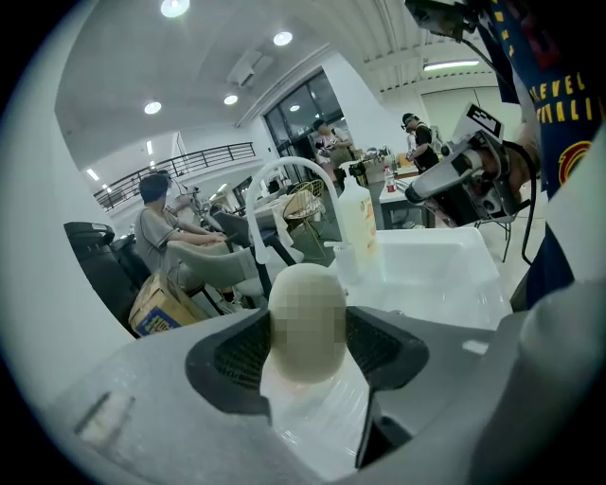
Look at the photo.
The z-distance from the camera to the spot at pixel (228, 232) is 1241 millimetres.
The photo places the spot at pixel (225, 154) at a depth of 5020 millimetres.
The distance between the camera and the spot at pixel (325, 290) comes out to 86 millimetres.
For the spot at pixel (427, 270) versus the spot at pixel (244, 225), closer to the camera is the spot at pixel (427, 270).
